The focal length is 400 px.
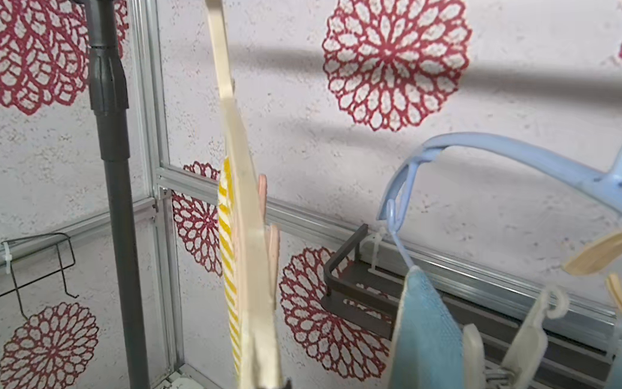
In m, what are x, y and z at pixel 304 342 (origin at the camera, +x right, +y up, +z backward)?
(-0.015, -0.233, -0.681)

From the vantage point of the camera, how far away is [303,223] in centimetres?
59.3

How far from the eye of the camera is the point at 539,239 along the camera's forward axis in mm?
447

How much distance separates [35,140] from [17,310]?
25.5cm

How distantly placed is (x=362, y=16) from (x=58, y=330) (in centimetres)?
67.1

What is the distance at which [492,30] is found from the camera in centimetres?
41.6

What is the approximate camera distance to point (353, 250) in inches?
20.60

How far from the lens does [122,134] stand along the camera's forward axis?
35.5 centimetres

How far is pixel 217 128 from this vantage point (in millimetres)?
653

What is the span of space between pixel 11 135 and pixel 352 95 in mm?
480

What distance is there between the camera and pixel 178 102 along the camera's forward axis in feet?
2.25

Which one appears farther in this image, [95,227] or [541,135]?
[95,227]

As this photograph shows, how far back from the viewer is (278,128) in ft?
1.92

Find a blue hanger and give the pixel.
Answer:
(564, 173)

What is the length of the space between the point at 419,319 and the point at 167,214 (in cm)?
62.6

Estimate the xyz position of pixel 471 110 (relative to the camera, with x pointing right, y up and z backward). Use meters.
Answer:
(0.163, 0.082, -0.446)

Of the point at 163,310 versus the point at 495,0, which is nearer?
the point at 495,0

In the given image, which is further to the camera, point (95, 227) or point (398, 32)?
point (95, 227)
